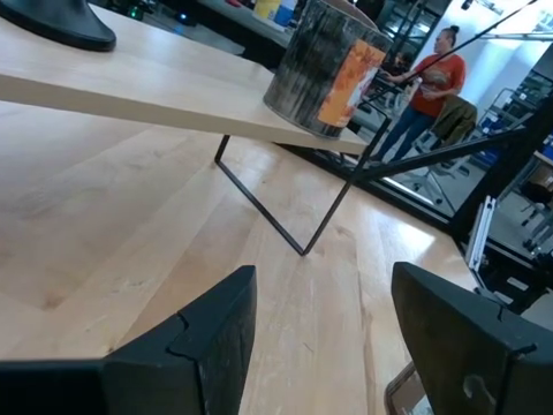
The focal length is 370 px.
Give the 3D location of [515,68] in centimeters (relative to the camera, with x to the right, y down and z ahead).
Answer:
(235.8, -136.9, 358.5)

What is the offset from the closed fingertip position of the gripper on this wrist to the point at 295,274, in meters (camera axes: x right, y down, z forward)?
(0.007, 0.050, 0.282)

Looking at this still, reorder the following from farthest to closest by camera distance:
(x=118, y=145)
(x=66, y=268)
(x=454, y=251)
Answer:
(x=454, y=251), (x=118, y=145), (x=66, y=268)

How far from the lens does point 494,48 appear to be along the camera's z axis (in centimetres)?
361.4

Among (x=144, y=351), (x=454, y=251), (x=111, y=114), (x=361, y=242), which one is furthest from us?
(x=454, y=251)

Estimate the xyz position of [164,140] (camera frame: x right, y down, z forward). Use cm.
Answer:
(-15.3, -9.2, 51.6)

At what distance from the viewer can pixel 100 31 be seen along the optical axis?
23.3 cm

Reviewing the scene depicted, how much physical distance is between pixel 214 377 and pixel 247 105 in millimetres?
243

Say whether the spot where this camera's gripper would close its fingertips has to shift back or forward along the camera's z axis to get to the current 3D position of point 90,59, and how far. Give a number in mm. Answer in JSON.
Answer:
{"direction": "forward", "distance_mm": 104}

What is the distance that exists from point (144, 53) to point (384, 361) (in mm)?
325

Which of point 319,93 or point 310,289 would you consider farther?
point 310,289

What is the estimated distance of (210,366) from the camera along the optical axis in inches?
2.56

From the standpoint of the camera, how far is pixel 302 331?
1.062ft

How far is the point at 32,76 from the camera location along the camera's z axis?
16.3 centimetres

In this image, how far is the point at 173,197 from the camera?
1.345 ft

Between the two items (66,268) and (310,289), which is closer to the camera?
(66,268)

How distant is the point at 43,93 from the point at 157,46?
0.163 meters

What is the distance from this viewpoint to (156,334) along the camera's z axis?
0.217 feet

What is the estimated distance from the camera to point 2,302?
0.751ft

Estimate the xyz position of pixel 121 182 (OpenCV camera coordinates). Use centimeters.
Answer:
(-16.0, -2.6, 38.9)

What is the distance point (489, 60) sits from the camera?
364.1cm

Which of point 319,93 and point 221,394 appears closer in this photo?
point 221,394

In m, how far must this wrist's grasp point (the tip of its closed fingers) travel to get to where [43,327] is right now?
0.201

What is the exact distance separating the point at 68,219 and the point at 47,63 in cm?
16.5

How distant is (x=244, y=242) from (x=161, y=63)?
0.645 feet

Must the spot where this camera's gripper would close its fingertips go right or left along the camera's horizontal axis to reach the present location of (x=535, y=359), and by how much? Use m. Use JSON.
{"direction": "right", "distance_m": 0.025}

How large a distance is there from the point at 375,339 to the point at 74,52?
1.097 feet
